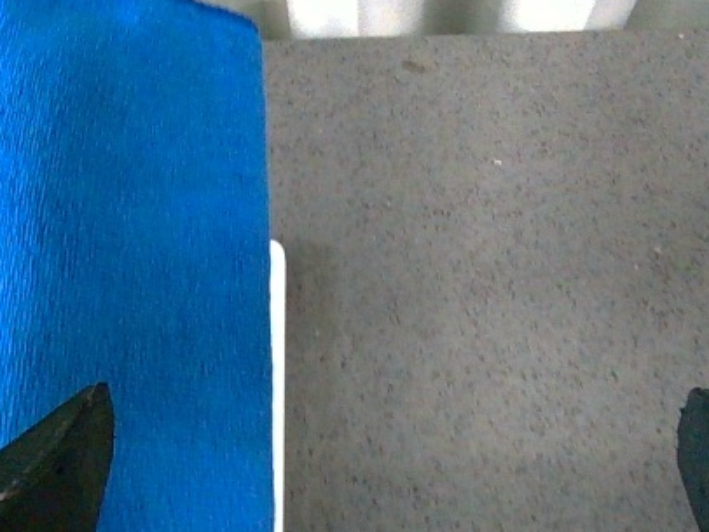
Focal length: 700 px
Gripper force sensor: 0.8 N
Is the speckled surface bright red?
No, the speckled surface is grey.
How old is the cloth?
Can't tell from the photo.
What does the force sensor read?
The gripper force sensor reads 0.8 N.
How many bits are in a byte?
Eight bits.
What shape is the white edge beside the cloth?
It is a long, thin, straight strip with a rounded end.
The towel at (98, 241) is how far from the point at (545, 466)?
233 mm.
